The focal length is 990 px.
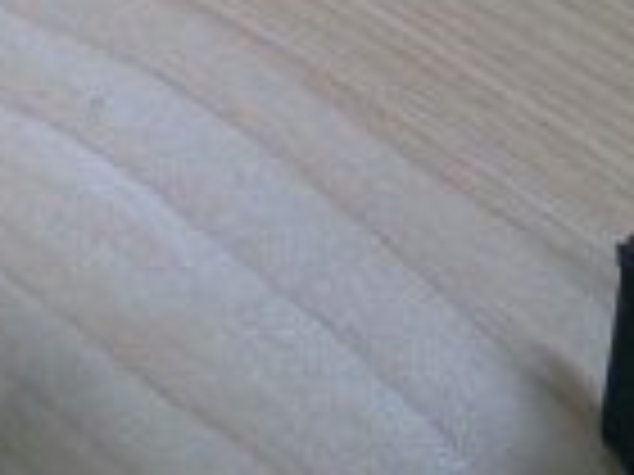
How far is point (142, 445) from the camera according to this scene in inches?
4.07

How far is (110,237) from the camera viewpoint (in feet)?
0.38

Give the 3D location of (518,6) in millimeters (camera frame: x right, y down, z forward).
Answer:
(27, -32, 140)

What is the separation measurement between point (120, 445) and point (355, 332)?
2.9cm

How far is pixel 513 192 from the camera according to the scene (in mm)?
125

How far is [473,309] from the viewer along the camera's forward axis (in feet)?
0.38

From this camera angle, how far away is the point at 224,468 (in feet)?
0.34

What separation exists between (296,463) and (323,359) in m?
0.01

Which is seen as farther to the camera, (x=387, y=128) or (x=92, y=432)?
(x=387, y=128)

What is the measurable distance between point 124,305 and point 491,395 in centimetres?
4.2

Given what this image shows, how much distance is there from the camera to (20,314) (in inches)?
4.29

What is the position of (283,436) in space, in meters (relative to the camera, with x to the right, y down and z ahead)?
(-0.004, 0.021, 0.106)

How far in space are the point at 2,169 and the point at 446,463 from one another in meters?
0.06

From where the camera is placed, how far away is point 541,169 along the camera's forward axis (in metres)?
0.13

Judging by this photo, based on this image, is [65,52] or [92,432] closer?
[92,432]

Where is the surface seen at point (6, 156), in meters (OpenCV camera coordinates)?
(-0.039, -0.010, 0.119)

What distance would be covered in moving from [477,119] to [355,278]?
0.095 feet

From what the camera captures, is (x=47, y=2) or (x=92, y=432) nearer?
(x=92, y=432)

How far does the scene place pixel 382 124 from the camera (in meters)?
0.13

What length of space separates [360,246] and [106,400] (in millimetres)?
35

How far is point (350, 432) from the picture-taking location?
4.22 inches
